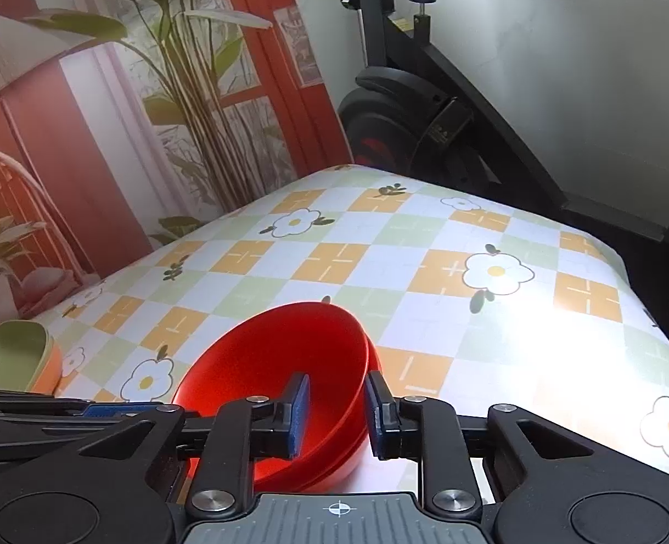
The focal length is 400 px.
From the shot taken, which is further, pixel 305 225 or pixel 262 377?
pixel 305 225

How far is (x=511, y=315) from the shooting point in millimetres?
271

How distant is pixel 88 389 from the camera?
338 mm

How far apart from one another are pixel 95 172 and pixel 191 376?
53.8 cm

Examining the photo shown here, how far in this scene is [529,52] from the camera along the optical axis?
27.67 inches

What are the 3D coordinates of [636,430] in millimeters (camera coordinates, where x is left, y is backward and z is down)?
(-171, -172, 88)

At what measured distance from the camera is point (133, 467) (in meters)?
0.062

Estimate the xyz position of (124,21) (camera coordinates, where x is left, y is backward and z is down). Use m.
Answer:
(0.327, -0.492, -0.396)

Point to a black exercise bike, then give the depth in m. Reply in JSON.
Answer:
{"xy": [440, 119], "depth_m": 0.619}

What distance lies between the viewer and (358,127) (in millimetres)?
849

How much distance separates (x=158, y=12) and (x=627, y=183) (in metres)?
0.911

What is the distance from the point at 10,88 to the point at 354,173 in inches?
21.94

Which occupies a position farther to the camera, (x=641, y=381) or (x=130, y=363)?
(x=130, y=363)

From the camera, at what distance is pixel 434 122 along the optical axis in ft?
2.063

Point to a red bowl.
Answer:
(277, 384)

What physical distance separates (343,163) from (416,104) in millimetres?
180

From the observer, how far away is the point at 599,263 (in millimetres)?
321

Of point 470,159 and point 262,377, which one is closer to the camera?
point 262,377

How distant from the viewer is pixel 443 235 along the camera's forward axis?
37.3cm
